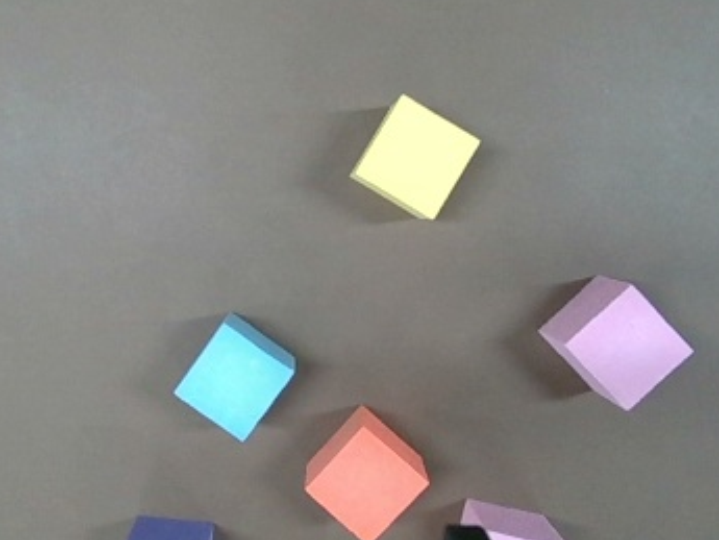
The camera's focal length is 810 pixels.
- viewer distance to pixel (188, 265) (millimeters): 595
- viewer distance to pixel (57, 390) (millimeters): 595
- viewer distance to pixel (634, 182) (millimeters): 617
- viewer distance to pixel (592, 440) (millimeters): 633
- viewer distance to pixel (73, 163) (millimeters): 580
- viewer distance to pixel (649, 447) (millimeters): 637
